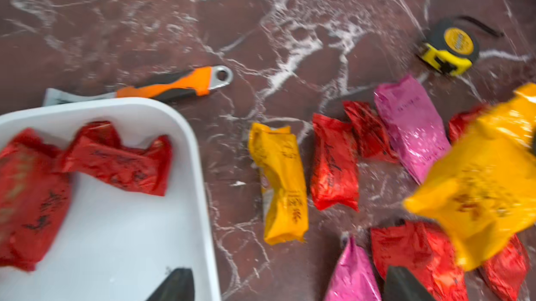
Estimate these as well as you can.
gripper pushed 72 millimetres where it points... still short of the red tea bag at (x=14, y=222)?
Yes
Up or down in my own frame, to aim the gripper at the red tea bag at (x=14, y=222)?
Down
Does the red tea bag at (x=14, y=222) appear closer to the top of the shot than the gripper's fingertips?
Yes
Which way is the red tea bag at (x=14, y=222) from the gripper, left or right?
Left
